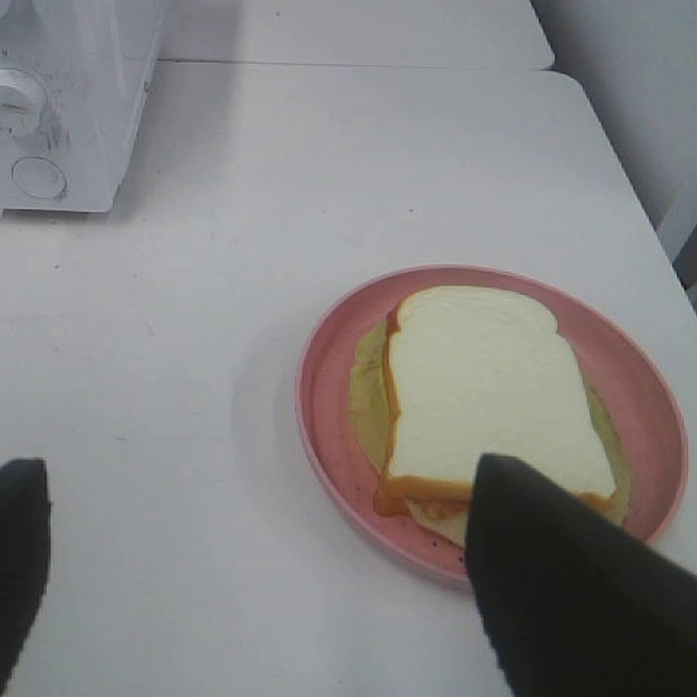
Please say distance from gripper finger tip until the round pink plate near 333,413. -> My estimate: 301 mm.
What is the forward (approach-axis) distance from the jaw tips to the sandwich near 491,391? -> That'd be 235 mm.
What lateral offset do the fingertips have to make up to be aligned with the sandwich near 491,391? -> I'd say 125 mm right.
